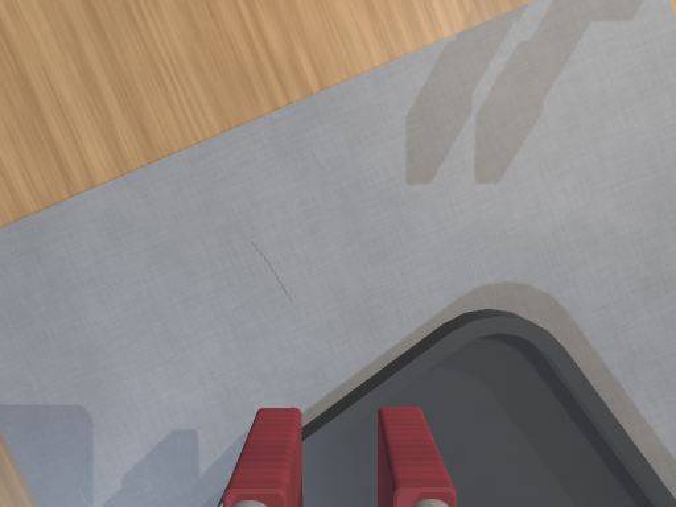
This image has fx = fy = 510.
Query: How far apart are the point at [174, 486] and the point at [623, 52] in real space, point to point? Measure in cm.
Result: 25.0 cm
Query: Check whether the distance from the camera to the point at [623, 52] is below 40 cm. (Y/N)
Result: Y
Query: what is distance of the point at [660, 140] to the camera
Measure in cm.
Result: 20.1 cm
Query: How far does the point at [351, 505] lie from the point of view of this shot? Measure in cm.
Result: 21.0 cm
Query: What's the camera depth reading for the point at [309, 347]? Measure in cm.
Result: 20.8 cm
